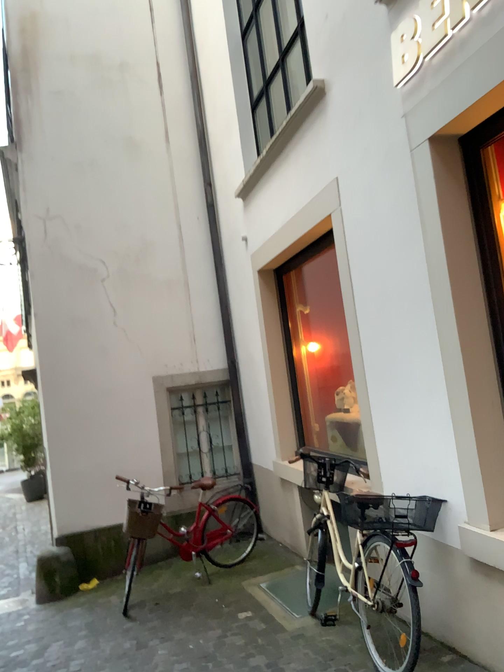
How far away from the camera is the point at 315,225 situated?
13.8 ft

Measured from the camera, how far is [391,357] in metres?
3.35

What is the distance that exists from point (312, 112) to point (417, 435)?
242 cm

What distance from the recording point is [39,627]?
4.61 meters

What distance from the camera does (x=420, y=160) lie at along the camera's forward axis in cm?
284

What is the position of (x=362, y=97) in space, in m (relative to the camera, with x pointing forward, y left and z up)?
(3.36, -0.67, 1.39)

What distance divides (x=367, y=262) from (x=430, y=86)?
1.11 metres

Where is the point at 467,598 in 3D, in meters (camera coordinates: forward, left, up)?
(2.86, -1.11, -1.38)

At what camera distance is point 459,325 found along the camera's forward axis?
276 cm

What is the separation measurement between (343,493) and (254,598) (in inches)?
64.6

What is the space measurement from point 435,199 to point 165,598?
398cm

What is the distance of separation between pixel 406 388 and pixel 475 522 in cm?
79

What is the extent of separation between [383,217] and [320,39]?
1419 millimetres

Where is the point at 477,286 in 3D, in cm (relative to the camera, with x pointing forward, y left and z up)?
(278, -113, 21)

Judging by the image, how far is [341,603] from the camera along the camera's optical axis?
12.5 feet

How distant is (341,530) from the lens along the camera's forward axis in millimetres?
3498

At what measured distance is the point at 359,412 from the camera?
12.3 ft

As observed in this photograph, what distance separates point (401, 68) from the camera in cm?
294
